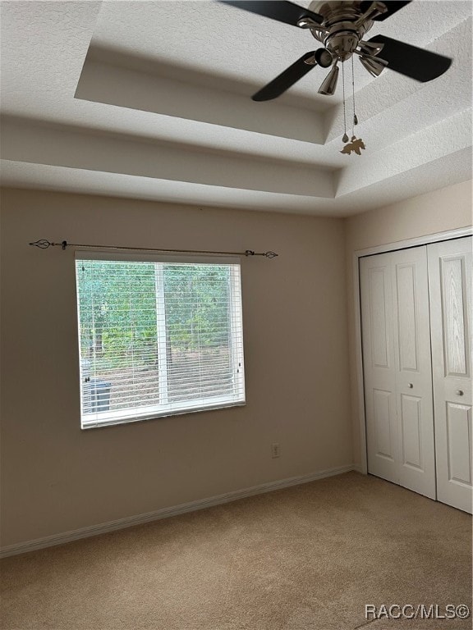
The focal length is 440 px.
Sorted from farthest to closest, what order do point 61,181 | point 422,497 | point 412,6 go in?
point 422,497
point 61,181
point 412,6

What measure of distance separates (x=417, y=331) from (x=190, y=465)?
6.84 feet

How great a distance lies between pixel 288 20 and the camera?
1299 millimetres

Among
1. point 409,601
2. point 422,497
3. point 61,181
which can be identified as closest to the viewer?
point 409,601

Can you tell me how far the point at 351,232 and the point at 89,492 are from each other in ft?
10.2

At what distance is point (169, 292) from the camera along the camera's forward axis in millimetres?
3439

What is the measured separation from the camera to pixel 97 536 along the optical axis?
311 centimetres

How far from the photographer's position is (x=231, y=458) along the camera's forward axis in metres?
3.64

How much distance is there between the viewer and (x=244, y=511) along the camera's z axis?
11.2 ft

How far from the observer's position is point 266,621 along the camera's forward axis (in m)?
2.16

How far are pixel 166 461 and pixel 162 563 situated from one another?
0.79 metres

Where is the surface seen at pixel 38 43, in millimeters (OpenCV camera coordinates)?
(-754, -1031, 1689)

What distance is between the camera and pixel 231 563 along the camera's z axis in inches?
105

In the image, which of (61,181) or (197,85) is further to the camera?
(61,181)

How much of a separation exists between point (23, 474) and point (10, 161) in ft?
6.43

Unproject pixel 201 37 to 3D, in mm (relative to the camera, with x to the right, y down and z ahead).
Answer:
(-156, -1242, 1986)

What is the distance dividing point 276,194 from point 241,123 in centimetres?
79

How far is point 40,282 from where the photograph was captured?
2.99m

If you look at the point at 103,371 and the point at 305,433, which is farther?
the point at 305,433

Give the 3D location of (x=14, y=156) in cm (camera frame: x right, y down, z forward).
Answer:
(-121, -86, 242)

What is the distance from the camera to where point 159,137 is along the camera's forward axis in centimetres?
269

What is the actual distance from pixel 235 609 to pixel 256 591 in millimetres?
188

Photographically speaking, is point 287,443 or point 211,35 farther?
point 287,443
